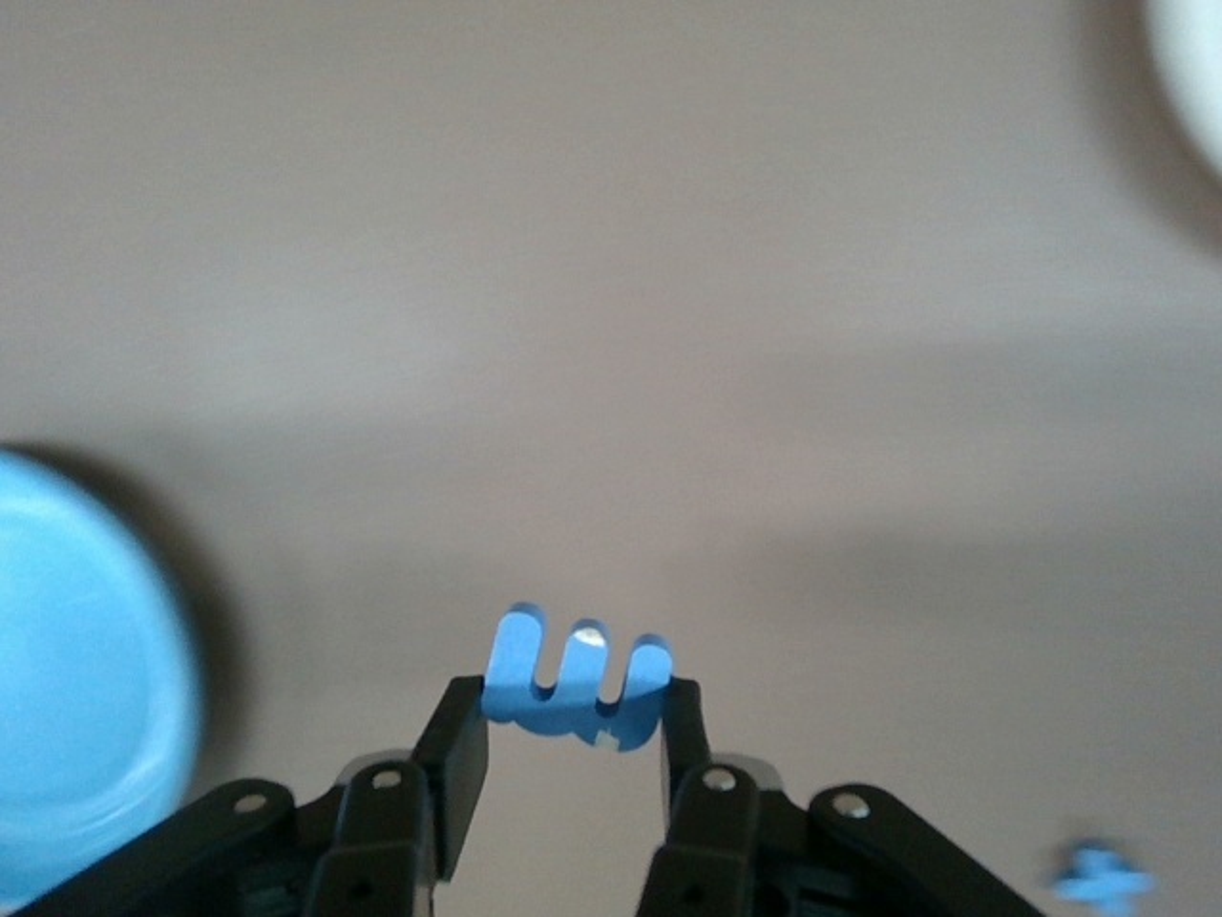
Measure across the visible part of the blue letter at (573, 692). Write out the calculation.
Real span ≈ 2.5 cm
Edge pixels: (564, 735), (591, 620)
Apparent span = sqrt((591 - 564)^2 + (735 - 620)^2) = 118 px
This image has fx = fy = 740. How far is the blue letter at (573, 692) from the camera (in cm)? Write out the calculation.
Distance = focal length * real span / apparent span = 740 * 2.5 / 118 = 15.7 cm
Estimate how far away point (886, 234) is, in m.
0.269
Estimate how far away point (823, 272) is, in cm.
27.3
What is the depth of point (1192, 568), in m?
0.276
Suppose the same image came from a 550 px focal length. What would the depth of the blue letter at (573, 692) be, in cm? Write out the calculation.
Distance = focal length * real span / apparent span = 550 * 2.5 / 118 = 11.7 cm
